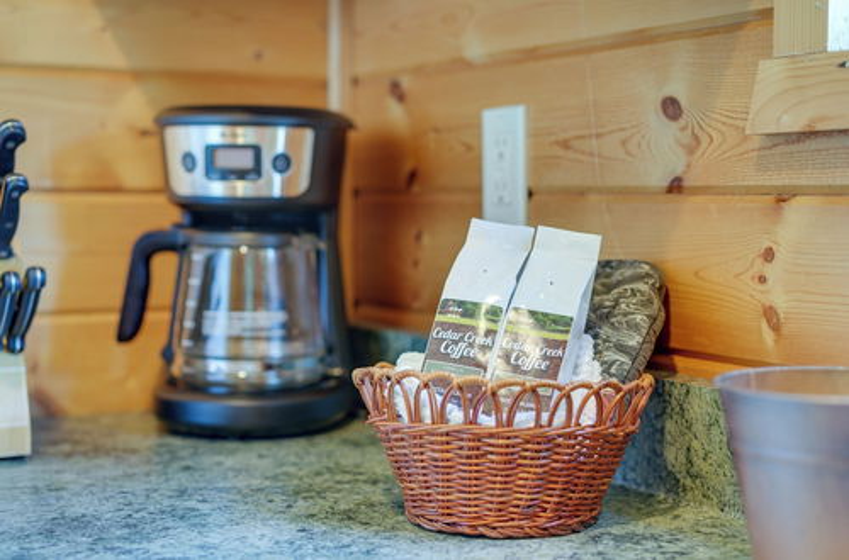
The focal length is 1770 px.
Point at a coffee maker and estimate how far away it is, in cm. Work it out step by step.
Location: (250, 274)
Opposite edges: (250, 107), (250, 436)
Span in pixels = 436 − 107 = 329 px
True span ≈ 33.9 cm
Depth = focal length × true span / span in pixels = 1770 × 33.9 / 329 = 182.4 cm
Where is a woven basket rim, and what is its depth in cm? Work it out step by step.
Location: (488, 387)
Opposite edges: (362, 394), (644, 404)
Span in pixels = √((644 − 362)² + (404 − 394)²) = 282 px
True span ≈ 23.2 cm
Depth = focal length × true span / span in pixels = 1770 × 23.2 / 282 = 145.6 cm
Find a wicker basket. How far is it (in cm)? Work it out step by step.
Location: (500, 450)
Opposite edges: (381, 440), (622, 453)
Span in pixels = √((622 − 381)² + (453 − 440)²) = 241 px
True span ≈ 19.5 cm
Depth = focal length × true span / span in pixels = 1770 × 19.5 / 241 = 143.2 cm
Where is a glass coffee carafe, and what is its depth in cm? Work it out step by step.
Location: (247, 313)
Opposite edges: (241, 391), (253, 233)
Span in pixels = √((253 − 241)² + (391 − 233)²) = 158 px
True span ≈ 16.3 cm
Depth = focal length × true span / span in pixels = 1770 × 16.3 / 158 = 182.6 cm
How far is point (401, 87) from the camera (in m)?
1.96
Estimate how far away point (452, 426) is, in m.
1.41
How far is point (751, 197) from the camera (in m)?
1.51
